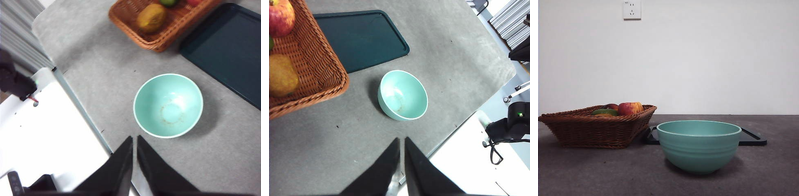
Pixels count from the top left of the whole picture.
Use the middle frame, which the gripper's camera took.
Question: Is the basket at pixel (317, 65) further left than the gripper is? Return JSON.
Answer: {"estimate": true}

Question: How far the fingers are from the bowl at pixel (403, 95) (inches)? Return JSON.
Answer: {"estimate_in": 14}

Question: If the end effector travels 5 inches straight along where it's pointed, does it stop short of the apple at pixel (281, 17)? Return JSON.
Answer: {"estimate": true}

